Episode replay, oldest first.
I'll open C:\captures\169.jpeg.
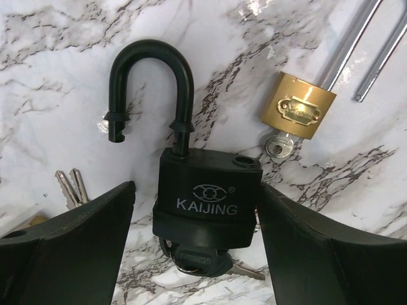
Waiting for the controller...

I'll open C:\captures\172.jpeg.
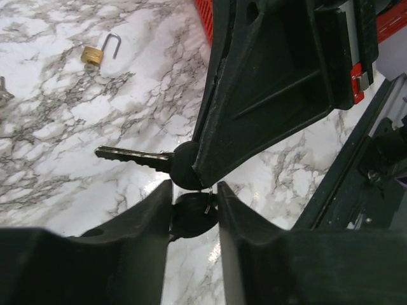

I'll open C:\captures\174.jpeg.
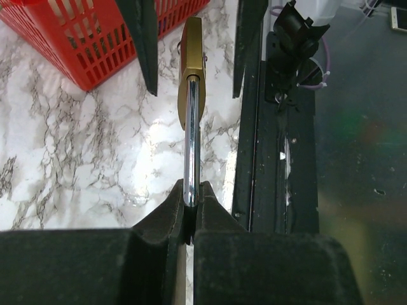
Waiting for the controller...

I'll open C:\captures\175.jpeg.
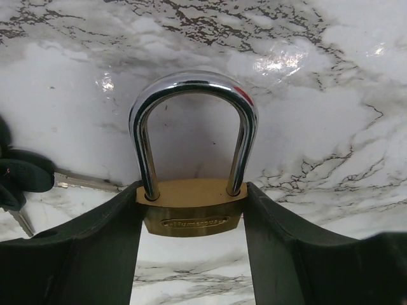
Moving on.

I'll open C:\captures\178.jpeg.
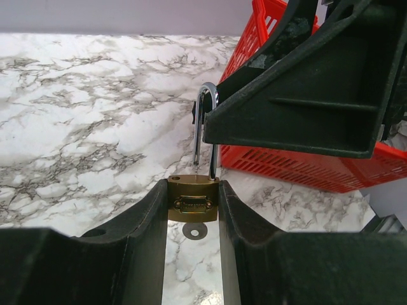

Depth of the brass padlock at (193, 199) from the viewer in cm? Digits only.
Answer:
11.3
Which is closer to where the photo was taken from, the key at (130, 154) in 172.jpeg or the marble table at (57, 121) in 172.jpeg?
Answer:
key
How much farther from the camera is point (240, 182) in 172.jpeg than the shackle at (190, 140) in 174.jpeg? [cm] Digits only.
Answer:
29.3
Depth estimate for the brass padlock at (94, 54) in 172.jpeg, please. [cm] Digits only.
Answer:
40.8
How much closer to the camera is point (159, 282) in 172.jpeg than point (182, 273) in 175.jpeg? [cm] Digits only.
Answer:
11.0
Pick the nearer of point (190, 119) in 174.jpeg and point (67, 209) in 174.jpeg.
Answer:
point (190, 119) in 174.jpeg
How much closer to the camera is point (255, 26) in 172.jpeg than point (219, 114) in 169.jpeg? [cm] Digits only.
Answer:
2.9
